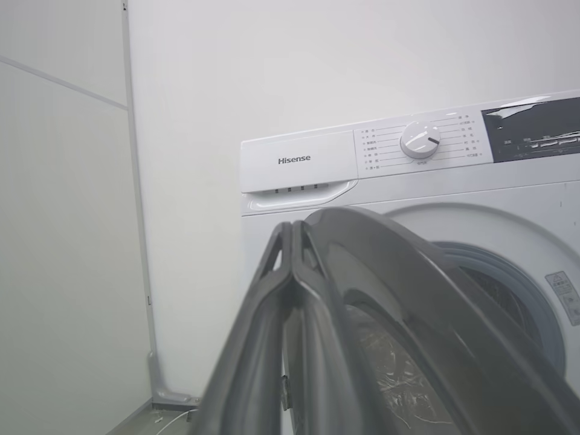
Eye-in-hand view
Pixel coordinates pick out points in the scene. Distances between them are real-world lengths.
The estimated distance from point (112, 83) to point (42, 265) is 768 millimeters.
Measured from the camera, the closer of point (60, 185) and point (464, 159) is point (464, 159).
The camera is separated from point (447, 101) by 957 millimeters.
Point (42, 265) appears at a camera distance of 878 millimeters.
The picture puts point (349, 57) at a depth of 1054 millimeters.
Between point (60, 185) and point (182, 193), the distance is 398 millimeters.
